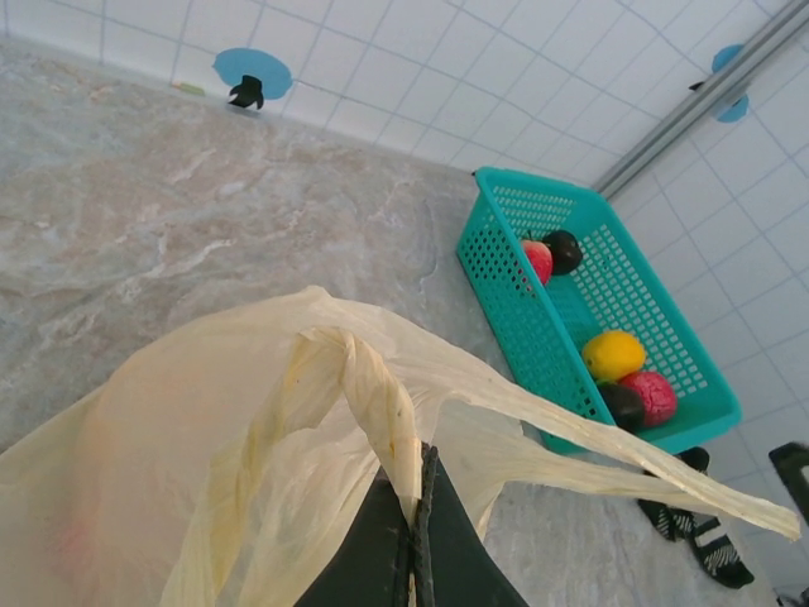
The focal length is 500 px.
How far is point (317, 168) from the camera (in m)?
0.59
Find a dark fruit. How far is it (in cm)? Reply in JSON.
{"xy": [563, 245], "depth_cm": 67.5}
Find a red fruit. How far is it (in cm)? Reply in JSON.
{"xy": [650, 385], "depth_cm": 58.0}
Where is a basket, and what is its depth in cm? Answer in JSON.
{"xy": [544, 325], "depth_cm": 49.8}
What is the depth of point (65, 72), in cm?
47.7
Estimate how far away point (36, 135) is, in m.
0.42
